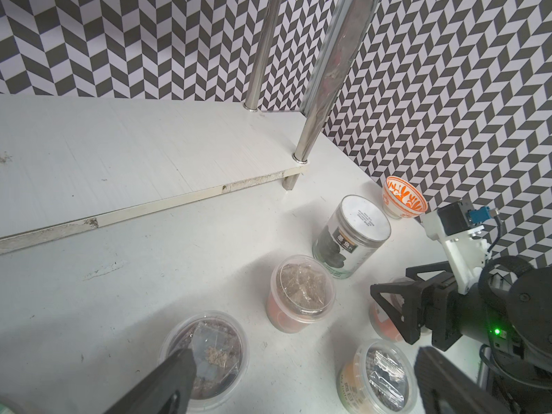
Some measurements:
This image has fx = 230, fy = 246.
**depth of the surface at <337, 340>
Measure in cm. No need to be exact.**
30 cm

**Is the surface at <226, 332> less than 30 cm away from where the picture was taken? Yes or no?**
Yes

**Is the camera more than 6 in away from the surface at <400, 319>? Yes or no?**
Yes

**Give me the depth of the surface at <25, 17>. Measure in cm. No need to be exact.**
34 cm

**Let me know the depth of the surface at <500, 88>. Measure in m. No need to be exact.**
0.47 m

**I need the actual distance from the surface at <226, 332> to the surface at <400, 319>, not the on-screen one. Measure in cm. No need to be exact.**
20 cm

